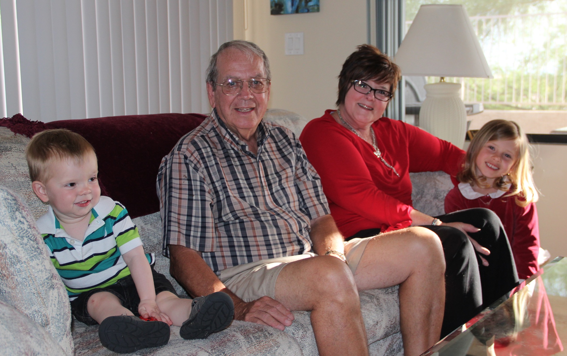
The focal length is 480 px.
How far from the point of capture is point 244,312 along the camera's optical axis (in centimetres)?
116

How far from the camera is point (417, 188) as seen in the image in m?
2.12

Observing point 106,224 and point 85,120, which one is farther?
point 85,120

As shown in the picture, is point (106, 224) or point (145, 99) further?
point (145, 99)

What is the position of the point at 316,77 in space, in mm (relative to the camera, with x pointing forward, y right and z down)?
(3068, 213, -642)

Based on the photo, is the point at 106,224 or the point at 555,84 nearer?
the point at 106,224

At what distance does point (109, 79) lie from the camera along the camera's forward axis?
7.41 feet

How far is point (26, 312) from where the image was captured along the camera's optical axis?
2.66ft

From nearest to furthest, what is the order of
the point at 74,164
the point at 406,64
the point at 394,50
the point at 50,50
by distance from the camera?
the point at 74,164
the point at 50,50
the point at 406,64
the point at 394,50

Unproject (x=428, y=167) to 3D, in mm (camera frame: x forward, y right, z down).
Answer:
(2129, 644, -45)

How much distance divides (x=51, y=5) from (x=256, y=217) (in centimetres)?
133

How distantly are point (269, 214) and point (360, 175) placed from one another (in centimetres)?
42

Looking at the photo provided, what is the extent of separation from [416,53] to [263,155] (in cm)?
117

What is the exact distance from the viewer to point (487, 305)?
1721 mm

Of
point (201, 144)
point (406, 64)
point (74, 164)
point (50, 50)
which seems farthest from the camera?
point (406, 64)

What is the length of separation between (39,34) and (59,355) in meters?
1.60

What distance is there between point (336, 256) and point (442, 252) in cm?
31

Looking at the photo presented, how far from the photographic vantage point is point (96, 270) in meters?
1.21

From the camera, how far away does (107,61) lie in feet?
7.36

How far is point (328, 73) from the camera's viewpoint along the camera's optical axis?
3.03 metres

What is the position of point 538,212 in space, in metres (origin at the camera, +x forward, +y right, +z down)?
(2.74, 1.46, 0.20)

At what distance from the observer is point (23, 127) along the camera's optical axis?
4.27ft

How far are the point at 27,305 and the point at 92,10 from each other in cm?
170
